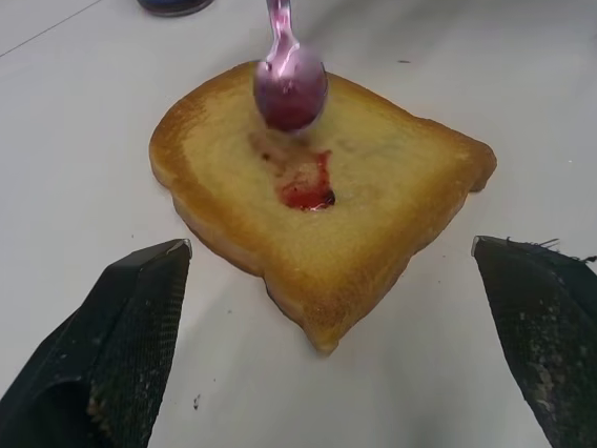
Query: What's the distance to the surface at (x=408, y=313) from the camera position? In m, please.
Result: roughly 0.159 m
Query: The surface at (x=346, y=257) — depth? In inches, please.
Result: roughly 5.9 in
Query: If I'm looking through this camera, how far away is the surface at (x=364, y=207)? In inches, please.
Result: roughly 6.4 in
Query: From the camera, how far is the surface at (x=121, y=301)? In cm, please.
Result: roughly 6.8 cm
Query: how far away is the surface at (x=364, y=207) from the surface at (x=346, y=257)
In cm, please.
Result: roughly 2.4 cm
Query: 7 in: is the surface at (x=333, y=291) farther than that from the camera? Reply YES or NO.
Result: NO
